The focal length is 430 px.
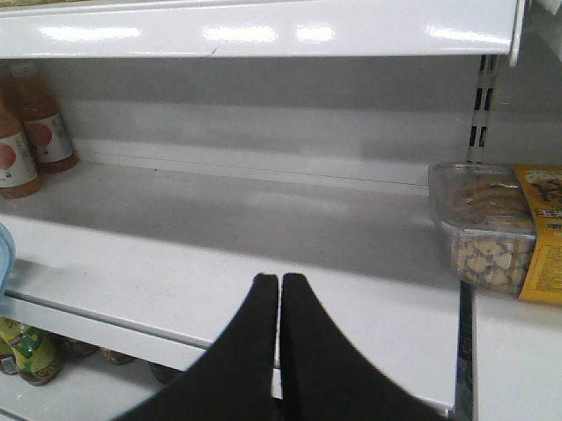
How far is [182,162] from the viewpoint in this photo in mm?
788

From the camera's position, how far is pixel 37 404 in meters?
0.73

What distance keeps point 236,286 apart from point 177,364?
10.1cm

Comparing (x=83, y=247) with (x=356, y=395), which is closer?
(x=356, y=395)

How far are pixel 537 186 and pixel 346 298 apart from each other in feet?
0.73

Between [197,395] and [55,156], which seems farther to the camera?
[55,156]

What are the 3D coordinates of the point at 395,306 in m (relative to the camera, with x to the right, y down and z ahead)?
(0.116, 0.097, 0.449)

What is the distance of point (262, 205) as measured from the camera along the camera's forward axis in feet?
2.16

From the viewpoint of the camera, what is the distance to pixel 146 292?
50.2 centimetres

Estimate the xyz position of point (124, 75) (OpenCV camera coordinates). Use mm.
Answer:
(-266, -231, 740)

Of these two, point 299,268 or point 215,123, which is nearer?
point 299,268

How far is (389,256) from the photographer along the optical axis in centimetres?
52.1

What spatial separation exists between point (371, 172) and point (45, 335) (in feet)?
1.85

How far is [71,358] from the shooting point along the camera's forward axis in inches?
30.21

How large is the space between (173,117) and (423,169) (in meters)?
0.42

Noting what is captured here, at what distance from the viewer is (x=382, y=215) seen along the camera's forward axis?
60.1cm

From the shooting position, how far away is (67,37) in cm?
29.3

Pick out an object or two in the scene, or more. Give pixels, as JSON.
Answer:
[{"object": "clear snack box", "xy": [491, 227]}]
